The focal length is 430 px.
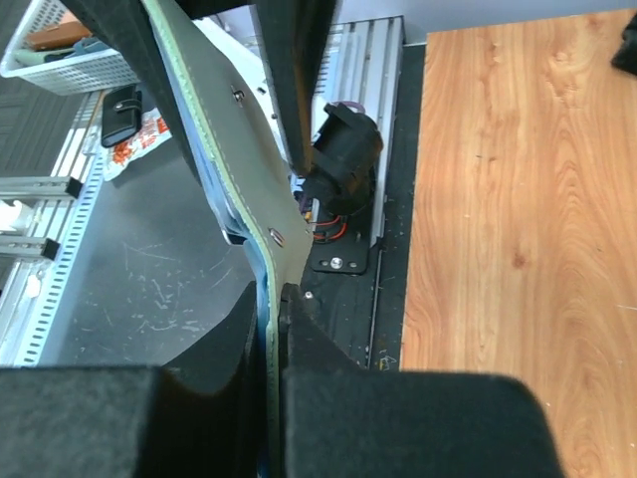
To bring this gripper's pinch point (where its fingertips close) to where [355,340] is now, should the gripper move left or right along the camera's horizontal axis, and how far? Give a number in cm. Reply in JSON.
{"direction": "right", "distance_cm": 5.6}

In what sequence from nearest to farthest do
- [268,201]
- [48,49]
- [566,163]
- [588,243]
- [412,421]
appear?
[412,421], [268,201], [588,243], [566,163], [48,49]

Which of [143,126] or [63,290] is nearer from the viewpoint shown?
[63,290]

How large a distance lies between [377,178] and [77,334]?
46.7 centimetres

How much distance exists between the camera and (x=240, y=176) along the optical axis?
12.1cm

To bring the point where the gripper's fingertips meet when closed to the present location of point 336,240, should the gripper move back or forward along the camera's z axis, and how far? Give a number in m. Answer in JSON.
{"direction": "forward", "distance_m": 0.377}

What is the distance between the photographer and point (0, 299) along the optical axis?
2.121ft

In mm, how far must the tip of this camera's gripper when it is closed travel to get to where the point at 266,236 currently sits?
34

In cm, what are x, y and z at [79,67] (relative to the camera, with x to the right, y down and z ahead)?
(-39.8, -28.6, 68.4)

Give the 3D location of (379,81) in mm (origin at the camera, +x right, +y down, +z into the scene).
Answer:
(86, -225, 613)

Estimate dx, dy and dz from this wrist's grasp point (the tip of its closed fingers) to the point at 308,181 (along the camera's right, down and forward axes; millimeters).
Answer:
(3, -78, 296)

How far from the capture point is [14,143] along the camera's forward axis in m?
2.10

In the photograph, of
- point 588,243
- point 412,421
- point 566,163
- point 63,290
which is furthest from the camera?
point 63,290

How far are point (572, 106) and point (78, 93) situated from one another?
803mm

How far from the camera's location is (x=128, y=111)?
70.1cm

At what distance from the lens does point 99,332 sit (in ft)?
1.88

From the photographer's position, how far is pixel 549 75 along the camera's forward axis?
546 millimetres

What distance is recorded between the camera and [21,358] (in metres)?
0.59

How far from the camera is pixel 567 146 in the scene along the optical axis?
50.3 centimetres

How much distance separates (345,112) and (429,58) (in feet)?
0.85

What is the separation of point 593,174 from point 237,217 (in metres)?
0.49

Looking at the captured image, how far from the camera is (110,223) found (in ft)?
2.12

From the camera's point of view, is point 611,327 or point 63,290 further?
point 63,290

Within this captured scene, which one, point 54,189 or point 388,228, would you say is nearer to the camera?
point 388,228

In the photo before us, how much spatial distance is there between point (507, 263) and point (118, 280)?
0.51 meters

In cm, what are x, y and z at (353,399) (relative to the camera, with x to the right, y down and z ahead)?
(0.3, 1.2, 3.3)

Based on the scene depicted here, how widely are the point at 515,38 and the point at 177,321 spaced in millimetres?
582
